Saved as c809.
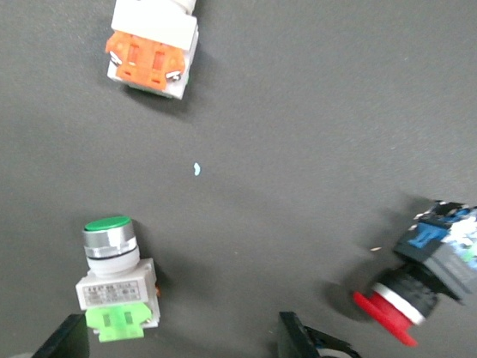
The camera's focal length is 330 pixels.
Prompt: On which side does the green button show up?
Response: Left.

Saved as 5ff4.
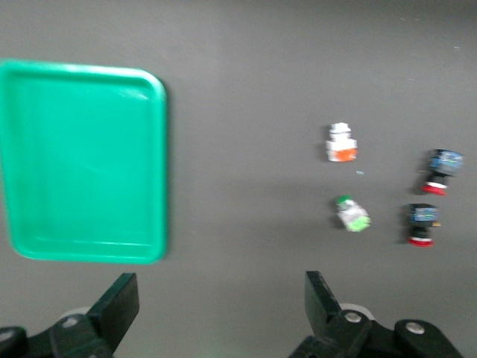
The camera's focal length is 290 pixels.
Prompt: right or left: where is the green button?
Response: Right.

